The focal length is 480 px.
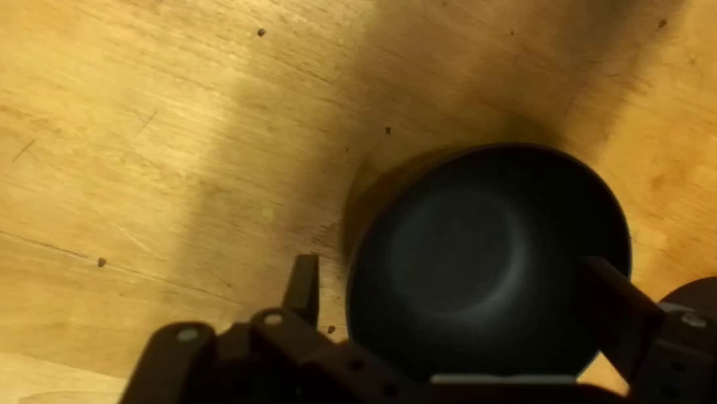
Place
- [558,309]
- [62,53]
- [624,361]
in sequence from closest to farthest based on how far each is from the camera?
1. [624,361]
2. [62,53]
3. [558,309]

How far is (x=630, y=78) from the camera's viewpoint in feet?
1.02

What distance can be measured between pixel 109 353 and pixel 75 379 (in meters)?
0.03

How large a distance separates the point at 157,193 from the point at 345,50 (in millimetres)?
140

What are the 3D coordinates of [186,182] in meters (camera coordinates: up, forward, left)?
(0.011, 0.287, 0.103)

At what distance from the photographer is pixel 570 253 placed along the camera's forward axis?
0.30m

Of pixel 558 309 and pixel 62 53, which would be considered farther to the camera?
pixel 558 309

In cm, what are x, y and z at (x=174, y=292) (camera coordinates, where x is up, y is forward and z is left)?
(-5.8, 30.6, 11.8)

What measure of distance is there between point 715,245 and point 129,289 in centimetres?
41.9

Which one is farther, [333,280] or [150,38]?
[333,280]

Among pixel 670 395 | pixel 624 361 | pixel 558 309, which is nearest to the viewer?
pixel 670 395

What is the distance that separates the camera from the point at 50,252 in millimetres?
287

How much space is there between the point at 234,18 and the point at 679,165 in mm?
311

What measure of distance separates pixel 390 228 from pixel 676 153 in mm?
210

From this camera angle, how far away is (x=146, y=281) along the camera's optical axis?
301mm

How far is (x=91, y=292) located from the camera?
297 millimetres

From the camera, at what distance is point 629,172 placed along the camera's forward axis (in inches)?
13.07

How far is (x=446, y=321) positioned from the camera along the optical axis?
333 mm

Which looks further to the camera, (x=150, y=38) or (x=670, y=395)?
(x=150, y=38)

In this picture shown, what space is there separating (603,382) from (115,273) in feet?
1.23

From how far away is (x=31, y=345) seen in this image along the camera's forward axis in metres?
0.30

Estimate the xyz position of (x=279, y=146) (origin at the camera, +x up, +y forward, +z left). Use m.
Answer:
(0.034, 0.289, 0.048)

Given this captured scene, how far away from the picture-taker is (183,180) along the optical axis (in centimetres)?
28.6
